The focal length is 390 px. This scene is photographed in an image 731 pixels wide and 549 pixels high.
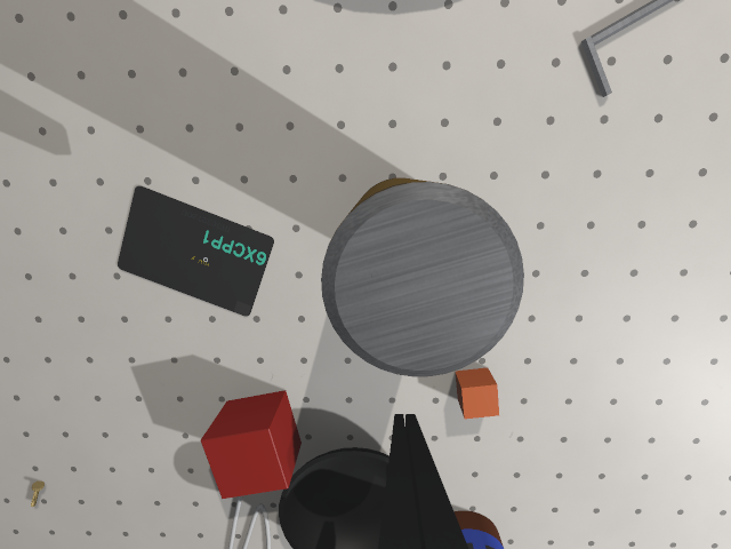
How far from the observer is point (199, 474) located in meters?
0.28

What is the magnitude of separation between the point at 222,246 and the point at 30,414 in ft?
0.62

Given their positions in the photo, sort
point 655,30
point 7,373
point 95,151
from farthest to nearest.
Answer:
point 7,373, point 95,151, point 655,30

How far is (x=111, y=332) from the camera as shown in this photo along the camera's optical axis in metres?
0.25

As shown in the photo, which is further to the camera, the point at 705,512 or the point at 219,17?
the point at 705,512

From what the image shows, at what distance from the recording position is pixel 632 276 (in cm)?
23.1

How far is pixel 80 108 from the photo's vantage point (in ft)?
0.72

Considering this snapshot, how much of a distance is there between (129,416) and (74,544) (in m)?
0.13

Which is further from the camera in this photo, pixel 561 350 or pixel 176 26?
pixel 561 350

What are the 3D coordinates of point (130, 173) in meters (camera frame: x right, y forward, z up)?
(-0.136, 0.227, 0.059)

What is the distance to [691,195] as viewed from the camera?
21.9cm

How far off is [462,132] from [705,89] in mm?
127

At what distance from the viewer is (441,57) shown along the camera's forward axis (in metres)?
0.21

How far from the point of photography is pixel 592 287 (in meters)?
0.23

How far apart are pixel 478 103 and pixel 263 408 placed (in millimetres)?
216

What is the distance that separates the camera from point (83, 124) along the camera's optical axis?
221mm

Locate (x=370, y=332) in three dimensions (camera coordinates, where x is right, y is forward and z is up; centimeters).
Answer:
(0.1, 10.2, -1.5)
